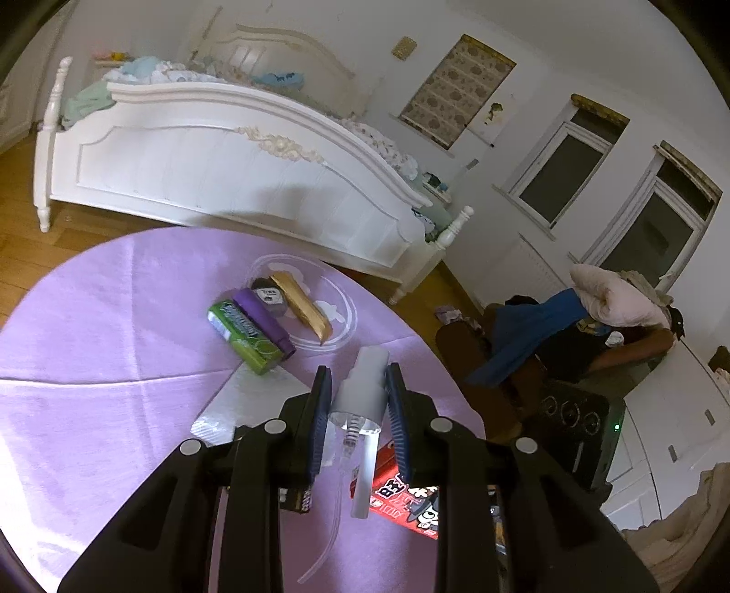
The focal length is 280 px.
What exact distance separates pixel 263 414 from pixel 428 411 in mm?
175

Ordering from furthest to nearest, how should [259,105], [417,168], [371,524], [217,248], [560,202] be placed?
[560,202], [417,168], [259,105], [217,248], [371,524]

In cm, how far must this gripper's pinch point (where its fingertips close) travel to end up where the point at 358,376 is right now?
2.1

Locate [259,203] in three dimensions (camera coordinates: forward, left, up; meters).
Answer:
(0.978, 0.374, 0.387)

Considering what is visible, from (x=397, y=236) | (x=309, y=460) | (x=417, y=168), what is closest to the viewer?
(x=309, y=460)

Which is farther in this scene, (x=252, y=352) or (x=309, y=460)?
(x=252, y=352)

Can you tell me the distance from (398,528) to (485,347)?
1.272 metres

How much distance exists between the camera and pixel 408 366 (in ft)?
1.217

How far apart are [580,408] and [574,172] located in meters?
2.356

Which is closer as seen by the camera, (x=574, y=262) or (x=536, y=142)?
(x=574, y=262)

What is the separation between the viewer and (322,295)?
1.217 feet

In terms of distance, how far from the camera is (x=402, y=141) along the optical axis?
2.628m

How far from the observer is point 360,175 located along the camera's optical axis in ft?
3.308

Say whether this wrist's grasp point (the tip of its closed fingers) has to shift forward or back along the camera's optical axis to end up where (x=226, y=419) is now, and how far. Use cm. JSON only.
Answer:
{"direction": "forward", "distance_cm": 6.2}

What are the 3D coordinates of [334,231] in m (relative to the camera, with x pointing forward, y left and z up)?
(1.182, 0.101, 0.318)

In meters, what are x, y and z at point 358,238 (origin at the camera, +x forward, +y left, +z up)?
(1.253, -0.005, 0.299)

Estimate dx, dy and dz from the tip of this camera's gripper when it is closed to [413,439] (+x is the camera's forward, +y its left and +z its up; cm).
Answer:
(-5.7, -1.6, -0.4)

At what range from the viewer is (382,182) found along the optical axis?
1055 mm

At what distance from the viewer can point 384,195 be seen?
3.644 ft

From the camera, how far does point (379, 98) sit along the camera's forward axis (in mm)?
2389

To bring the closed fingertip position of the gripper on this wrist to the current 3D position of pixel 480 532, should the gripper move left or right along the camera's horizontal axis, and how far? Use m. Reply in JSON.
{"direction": "right", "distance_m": 0.025}

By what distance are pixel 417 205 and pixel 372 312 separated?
3.017ft

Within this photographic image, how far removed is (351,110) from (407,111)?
23.64 inches

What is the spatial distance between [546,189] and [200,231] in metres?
2.416

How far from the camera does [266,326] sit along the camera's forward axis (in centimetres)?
26.5

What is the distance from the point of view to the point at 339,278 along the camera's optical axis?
1.382ft

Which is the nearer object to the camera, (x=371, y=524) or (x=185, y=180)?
(x=371, y=524)
